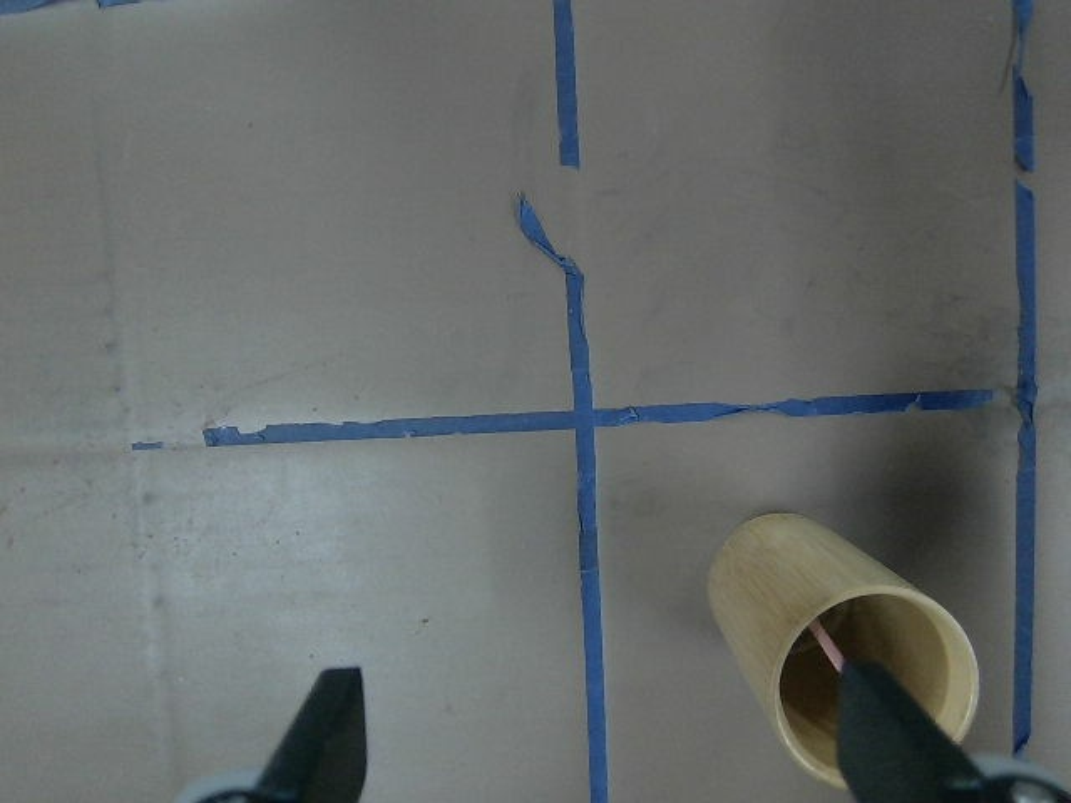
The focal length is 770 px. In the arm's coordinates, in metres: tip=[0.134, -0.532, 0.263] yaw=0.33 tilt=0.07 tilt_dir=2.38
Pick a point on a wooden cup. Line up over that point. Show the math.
Wooden cup: at (787, 572)
Spot straight below the gripper: (579, 494)
Gap right in the picture ≈ 0.089 m
Gap up in the picture ≈ -0.023 m
Picture right, in the arm's axes = (cos(yaw), sin(yaw)) = (cos(0.33), sin(0.33)) = (0.946, 0.324)
Picture up, in the arm's axes = (-sin(yaw), cos(yaw)) = (-0.324, 0.946)
Move = gap right × picture right + gap up × picture up = 0.089 × (0.946, 0.324) + (-0.023) × (-0.324, 0.946) = (0.092, 0.007) m
Target = tip + move = (0.134, -0.532) + (0.092, 0.007) = (0.226, -0.525) m
Distance to move = √(0.092² + 0.007²) = 0.092 m
Lined up already (within 0.02 m)? 0.092 ≥ 0.02, so no
